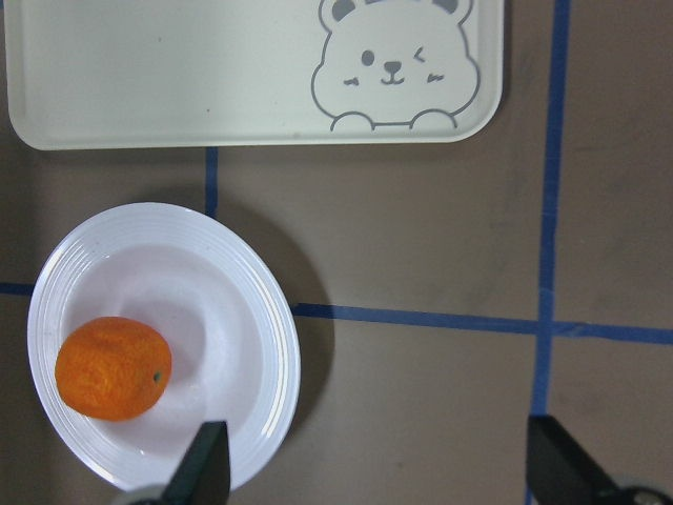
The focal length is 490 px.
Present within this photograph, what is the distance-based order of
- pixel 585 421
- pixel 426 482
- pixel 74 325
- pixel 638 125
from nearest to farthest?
pixel 638 125
pixel 585 421
pixel 426 482
pixel 74 325

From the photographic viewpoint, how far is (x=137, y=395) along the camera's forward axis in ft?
1.106

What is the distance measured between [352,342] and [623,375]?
0.597 feet

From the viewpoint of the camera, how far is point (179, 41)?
365mm

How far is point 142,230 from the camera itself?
0.355m

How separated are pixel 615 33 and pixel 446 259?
17.7cm

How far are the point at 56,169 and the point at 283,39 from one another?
21.6cm

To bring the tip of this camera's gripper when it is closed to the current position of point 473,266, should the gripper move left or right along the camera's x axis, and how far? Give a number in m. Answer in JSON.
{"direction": "right", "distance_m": 0.081}

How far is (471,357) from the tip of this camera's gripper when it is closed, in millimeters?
200

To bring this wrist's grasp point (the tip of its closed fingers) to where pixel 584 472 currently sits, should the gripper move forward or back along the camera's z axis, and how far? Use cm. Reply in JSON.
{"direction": "back", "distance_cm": 4.8}

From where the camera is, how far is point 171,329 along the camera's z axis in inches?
15.16

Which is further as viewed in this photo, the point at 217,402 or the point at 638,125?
the point at 217,402

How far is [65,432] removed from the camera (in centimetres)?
38.6

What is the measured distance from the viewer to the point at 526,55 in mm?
318

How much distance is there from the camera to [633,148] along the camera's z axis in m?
0.309

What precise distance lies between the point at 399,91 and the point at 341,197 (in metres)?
0.083

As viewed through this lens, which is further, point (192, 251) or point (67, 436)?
point (67, 436)

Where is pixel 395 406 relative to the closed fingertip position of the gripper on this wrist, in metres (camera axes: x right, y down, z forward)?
(0.030, 0.055, 0.197)

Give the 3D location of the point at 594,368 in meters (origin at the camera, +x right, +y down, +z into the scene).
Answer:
(0.171, 0.077, 0.325)

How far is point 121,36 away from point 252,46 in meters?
0.108

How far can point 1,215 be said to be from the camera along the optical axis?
1.365ft

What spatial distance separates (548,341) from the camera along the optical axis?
330 mm

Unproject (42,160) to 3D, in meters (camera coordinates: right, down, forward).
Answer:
(-0.244, -0.076, 0.402)

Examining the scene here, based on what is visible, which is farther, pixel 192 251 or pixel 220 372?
pixel 220 372

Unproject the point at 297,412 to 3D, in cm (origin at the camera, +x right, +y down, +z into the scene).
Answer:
(-3.2, 12.3, 37.4)

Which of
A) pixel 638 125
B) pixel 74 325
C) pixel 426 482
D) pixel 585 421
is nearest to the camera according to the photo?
pixel 638 125

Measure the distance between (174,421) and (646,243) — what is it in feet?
1.192
